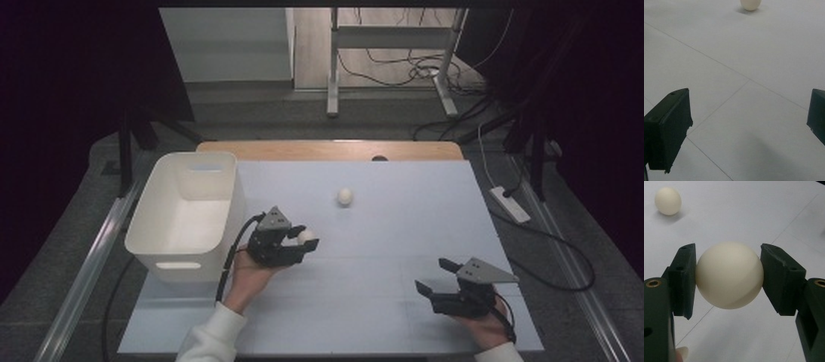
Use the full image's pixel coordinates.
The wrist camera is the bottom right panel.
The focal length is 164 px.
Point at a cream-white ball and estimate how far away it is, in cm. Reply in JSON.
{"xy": [729, 274], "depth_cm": 9.7}
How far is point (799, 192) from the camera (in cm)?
37.5
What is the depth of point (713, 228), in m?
0.260
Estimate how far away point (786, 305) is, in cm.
8.7
